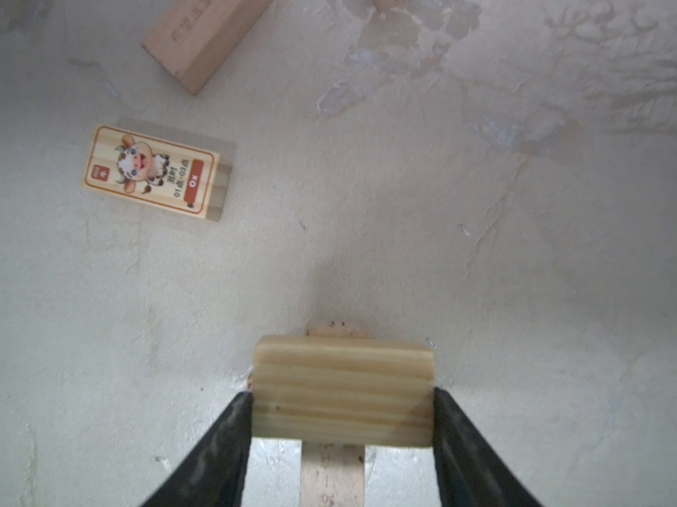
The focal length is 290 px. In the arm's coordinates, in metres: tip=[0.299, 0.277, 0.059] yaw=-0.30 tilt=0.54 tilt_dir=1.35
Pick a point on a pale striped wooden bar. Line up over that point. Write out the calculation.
Pale striped wooden bar: at (342, 373)
Where the gripper would land: (338, 412)
Offset right in the picture ≈ 0.001 m
Offset up in the picture ≈ 0.013 m
Picture right, in the arm's axes = (cos(yaw), sin(yaw)) = (cos(-0.30), sin(-0.30)) = (0.955, -0.296)
Picture up, in the arm's axes = (-sin(yaw), cos(yaw)) = (0.296, 0.955)
Move = offset right × picture right + offset up × picture up = 0.001 × (0.955, -0.296) + 0.013 × (0.296, 0.955) = (0.005, 0.012) m
New position = tip + move = (0.299, 0.277) + (0.005, 0.012) = (0.304, 0.289) m
Length of the move = √(0.005² + 0.012²) = 0.013 m
Already lined up (within 0.02 m)? 0.013 < 0.02, so yes
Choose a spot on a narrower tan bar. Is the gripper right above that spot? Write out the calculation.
Narrower tan bar: at (332, 476)
Where the gripper would land: (338, 412)
Offset right in the picture ≈ -0.004 m
Offset up in the picture ≈ -0.028 m
Picture right, in the arm's axes = (cos(yaw), sin(yaw)) = (cos(-0.30), sin(-0.30)) = (0.955, -0.296)
Picture up, in the arm's axes = (-sin(yaw), cos(yaw)) = (0.296, 0.955)
Move = offset right × picture right + offset up × picture up = -0.004 × (0.955, -0.296) + (-0.028) × (0.296, 0.955) = (-0.012, -0.026) m
New position = tip + move = (0.299, 0.277) + (-0.012, -0.026) = (0.287, 0.251) m
Length of the move = √((-0.012)² + (-0.026)²) = 0.029 m
Lined up (within 0.02 m)? 0.029 ≥ 0.02, so no
